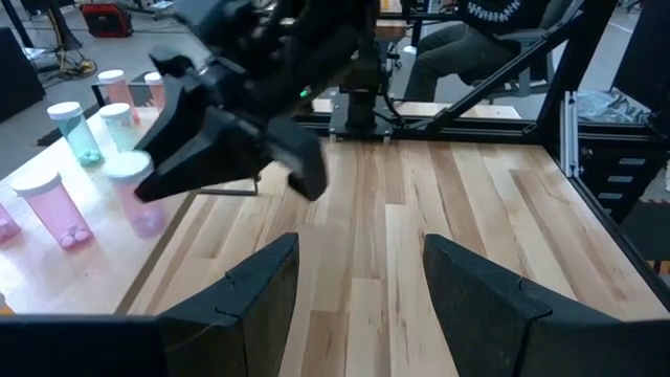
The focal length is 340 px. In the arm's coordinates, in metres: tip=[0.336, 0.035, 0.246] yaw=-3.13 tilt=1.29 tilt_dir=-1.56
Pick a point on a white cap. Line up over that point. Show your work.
White cap: pixel (64, 110)
Spot straight below the gripper: below the image
Gap right in the image: about -0.280 m
Gap up in the image: about 0.236 m
Image right, in the arm's axes = (cos(yaw), sin(yaw)) = (cos(-3.13), sin(-3.13)) = (-1.000, -0.012)
Image up, in the arm's axes = (-sin(yaw), cos(yaw)) = (0.012, -1.000)
Move = gap right * image right + gap up * image up = -0.280 * (-1.000, -0.012) + 0.236 * (0.012, -1.000) = (0.283, -0.233) m
New position = tip + move = (0.336, 0.035) + (0.283, -0.233) = (0.619, -0.198) m
Distance to move = sqrt(0.283^2 + (-0.233)^2) = 0.367 m
Already lined up (within 0.02 m)? 0.367 >= 0.02, so no
